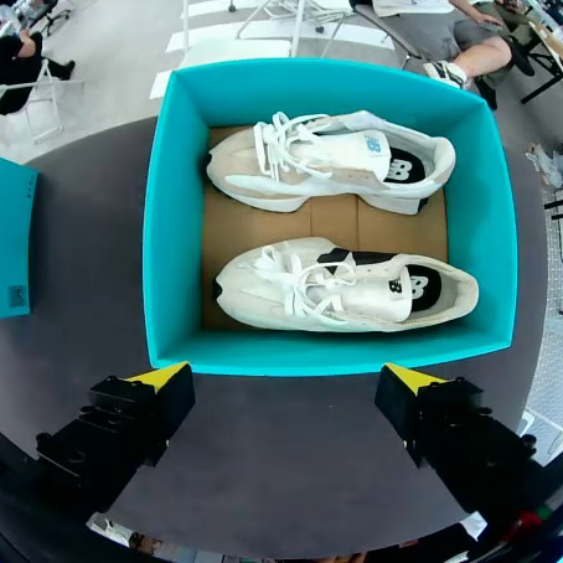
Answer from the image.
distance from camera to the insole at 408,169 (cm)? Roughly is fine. The camera is 29 cm from the insole at 408,169.
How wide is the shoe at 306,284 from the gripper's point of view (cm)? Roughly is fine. Approximately 8 cm.
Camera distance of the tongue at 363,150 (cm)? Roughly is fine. Approximately 24 cm.
